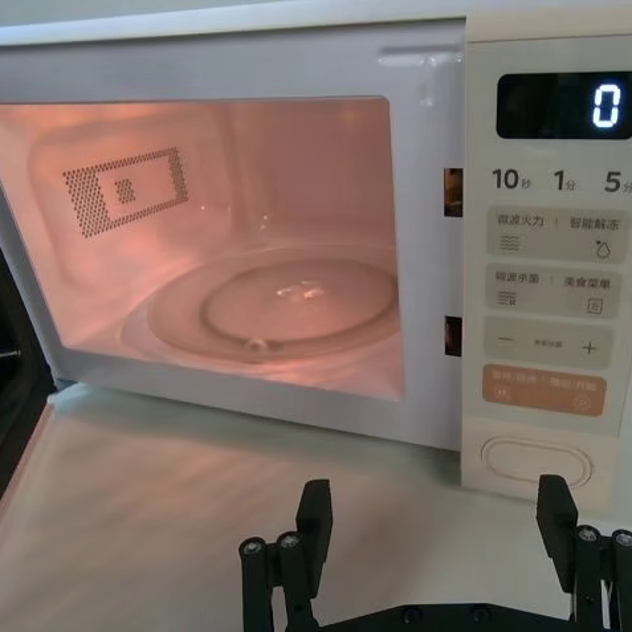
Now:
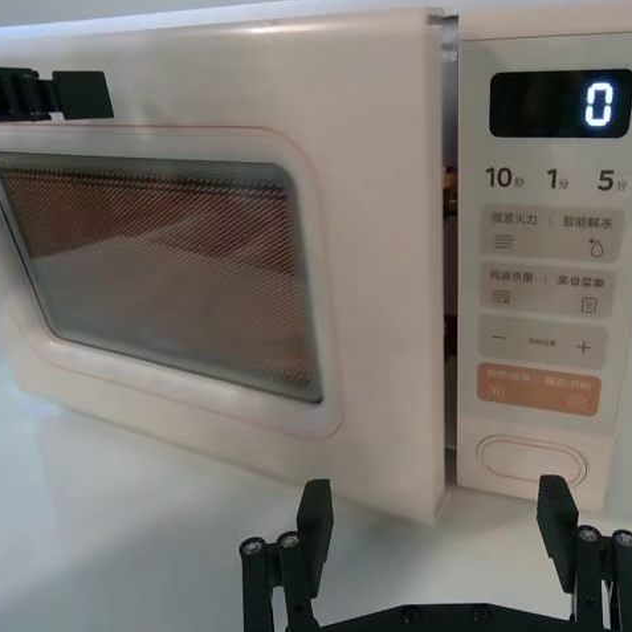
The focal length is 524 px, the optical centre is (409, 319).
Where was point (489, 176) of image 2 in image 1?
[496, 178]
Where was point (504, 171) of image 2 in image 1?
[510, 173]
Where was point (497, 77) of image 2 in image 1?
[504, 78]
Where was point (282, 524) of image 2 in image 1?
[286, 525]
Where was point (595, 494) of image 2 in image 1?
[600, 494]
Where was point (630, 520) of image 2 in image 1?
out of view
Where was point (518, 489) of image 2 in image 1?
[521, 490]
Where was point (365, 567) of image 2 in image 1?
[369, 569]
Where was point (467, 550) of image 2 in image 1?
[471, 551]
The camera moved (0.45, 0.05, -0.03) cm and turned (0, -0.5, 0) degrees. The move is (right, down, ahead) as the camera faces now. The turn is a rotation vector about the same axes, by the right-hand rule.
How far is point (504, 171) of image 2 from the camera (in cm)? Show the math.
Match in image 1: (510, 173)
Lens distortion: small
Corrected for the turn = (510, 173) rotated by (0, 0.5, 0) degrees = (515, 173)
Parallax in x = 515 − 504 = 11 px
Pixels from centre = 515 − 409 = 106 px
Depth = (focal length × move right − pixels from centre × move ahead) / parallax = (524 × 0.45 − 106 × (-0.03)) / 11 = (235.8 − (-3.18)) / 11 = 238.98 / 11 = 21.7 cm
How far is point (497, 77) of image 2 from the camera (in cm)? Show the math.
Match in image 1: (504, 78)
Lens distortion: small
Corrected for the turn = (504, 78) rotated by (0, 0.5, 0) degrees = (509, 78)
Parallax in x = 509 − 497 = 12 px
Pixels from centre = 509 − 409 = 100 px
Depth = (focal length × move right − pixels from centre × move ahead) / parallax = (524 × 0.45 − 100 × (-0.03)) / 12 = (235.8 − (-3)) / 12 = 238.8 / 12 = 19.9 cm
